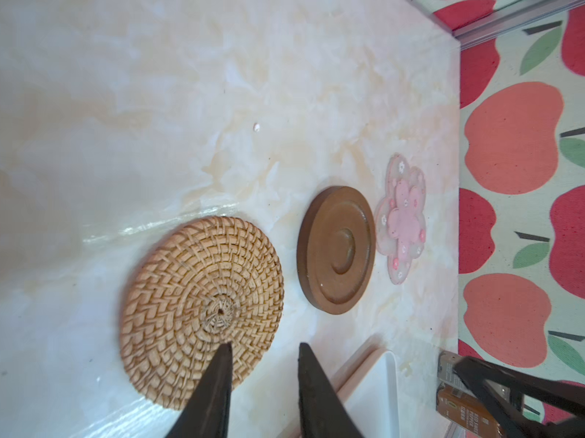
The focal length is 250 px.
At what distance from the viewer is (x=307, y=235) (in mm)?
198

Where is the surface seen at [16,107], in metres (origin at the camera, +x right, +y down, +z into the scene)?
(-0.109, -0.041, 0.085)

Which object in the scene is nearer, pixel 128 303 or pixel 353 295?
pixel 128 303

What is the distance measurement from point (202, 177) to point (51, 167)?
6.9 centimetres

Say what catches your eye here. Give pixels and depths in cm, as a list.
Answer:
- rattan coaster (201, 310): 14.1 cm

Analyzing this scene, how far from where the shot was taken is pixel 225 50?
0.486 ft

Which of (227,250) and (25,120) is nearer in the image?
(25,120)

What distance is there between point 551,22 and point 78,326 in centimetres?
72.3

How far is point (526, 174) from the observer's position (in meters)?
0.504

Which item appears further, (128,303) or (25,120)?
(128,303)

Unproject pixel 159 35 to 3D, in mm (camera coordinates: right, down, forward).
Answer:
(-70, -91, 121)

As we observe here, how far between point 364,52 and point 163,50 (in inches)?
8.31

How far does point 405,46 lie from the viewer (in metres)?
0.324

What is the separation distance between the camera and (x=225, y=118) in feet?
0.493

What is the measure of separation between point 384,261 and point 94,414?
29.3 centimetres

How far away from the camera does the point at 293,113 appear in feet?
0.632

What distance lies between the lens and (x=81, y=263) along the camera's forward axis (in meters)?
0.102

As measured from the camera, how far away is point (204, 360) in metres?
0.144
